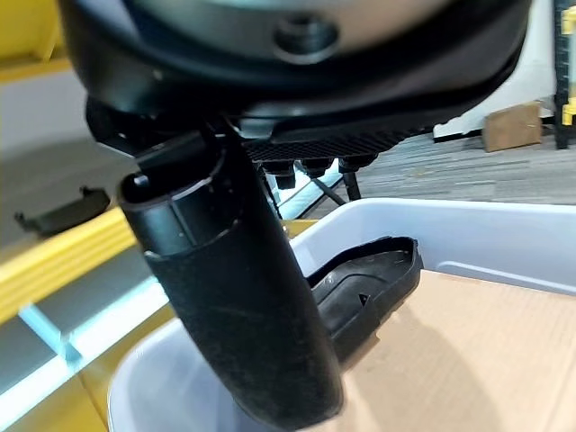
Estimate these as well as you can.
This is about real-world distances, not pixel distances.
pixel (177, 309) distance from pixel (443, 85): 8.6 centimetres.
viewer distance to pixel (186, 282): 6.9 centimetres.
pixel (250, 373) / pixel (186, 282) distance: 3.8 centimetres.
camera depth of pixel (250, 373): 8.4 centimetres.
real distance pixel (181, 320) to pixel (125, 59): 6.5 centimetres.
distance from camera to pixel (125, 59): 4.9 centimetres.
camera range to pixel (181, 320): 8.0 centimetres.
